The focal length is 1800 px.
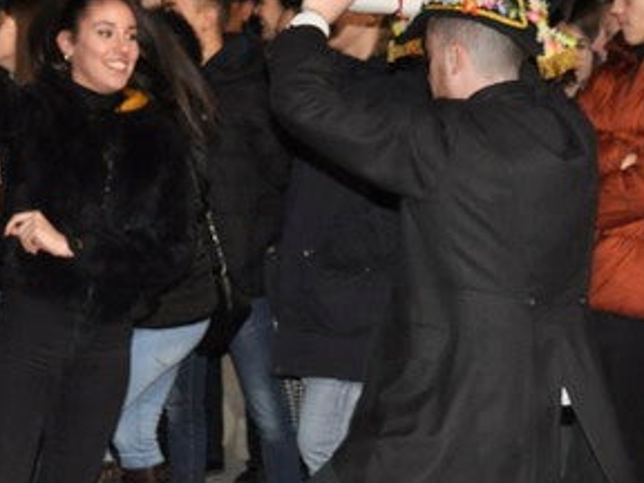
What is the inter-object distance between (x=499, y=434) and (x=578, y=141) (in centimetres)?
68

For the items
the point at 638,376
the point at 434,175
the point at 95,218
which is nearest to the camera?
the point at 434,175

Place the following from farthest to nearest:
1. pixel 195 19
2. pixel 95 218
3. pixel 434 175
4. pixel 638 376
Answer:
pixel 195 19
pixel 638 376
pixel 95 218
pixel 434 175

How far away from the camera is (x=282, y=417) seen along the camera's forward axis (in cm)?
673

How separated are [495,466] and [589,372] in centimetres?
32

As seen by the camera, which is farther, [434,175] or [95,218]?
[95,218]

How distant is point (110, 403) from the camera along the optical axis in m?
4.83

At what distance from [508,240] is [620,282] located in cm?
177

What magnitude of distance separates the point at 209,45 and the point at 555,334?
309cm

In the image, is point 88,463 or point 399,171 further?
point 88,463

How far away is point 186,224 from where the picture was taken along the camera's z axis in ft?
16.3

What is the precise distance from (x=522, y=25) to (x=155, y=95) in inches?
56.0

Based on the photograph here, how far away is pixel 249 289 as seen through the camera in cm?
623

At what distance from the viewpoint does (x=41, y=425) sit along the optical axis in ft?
15.5

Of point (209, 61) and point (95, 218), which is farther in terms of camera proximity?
point (209, 61)

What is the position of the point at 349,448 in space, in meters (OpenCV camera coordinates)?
(0.06, 0.47, 4.04)

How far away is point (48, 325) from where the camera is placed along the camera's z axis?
4.70m

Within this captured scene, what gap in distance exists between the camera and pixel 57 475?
4.79 m

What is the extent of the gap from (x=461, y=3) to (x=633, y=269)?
1.83 metres

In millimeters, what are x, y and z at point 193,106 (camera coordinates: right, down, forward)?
(-370, -389, 5239)

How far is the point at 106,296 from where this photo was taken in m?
4.75

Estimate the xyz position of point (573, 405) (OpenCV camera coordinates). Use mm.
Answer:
(565, 368, 4003)

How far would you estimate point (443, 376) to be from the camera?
3.91 metres
